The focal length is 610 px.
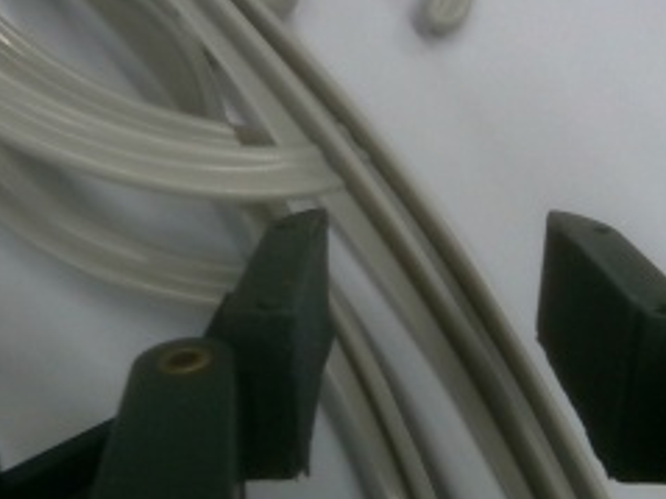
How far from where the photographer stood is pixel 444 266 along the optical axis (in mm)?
125

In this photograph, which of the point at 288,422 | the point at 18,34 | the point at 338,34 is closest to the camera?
the point at 288,422

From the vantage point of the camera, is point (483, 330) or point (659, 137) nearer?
point (483, 330)

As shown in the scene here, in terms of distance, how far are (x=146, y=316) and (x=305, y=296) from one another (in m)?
0.06

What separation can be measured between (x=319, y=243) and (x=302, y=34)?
7.4 cm

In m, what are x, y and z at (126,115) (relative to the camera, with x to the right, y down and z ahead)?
(-0.030, -0.020, 0.091)

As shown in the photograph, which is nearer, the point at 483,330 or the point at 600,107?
the point at 483,330

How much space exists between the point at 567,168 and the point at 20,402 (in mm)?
134

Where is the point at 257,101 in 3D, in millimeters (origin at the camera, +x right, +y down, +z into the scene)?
(-15, -29, 119)

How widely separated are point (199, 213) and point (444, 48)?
0.07 m

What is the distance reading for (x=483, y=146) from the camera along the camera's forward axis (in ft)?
0.49

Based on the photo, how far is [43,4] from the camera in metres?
0.13

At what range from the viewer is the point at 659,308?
0.233 feet

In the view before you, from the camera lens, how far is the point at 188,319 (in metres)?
0.13

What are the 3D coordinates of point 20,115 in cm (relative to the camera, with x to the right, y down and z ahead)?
(-4.3, -1.9, 8.7)

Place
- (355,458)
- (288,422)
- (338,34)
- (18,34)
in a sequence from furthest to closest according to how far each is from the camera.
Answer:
(338,34)
(355,458)
(18,34)
(288,422)

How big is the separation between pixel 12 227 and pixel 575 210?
0.13m

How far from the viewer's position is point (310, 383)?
0.08 meters

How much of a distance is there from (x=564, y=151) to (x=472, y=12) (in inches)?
1.76

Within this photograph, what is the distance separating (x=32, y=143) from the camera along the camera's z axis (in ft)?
0.28

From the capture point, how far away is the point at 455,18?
15.1 centimetres

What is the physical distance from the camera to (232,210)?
0.13 meters
